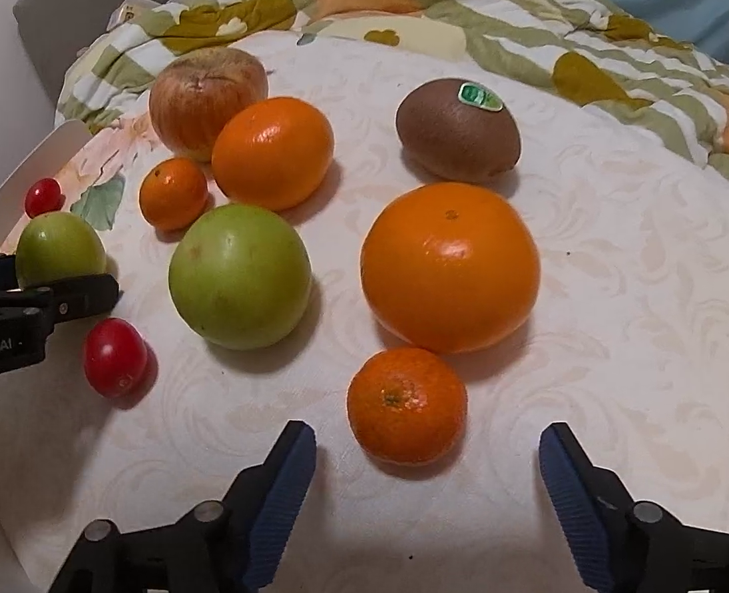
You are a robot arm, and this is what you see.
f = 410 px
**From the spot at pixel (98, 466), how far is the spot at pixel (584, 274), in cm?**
22 centimetres

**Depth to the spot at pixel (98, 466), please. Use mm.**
135 millimetres

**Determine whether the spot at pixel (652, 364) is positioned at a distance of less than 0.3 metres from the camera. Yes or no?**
yes

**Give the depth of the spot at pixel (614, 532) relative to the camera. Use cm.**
6 centimetres

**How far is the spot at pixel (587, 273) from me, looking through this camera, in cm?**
15 centimetres

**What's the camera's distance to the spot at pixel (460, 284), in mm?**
110 millimetres

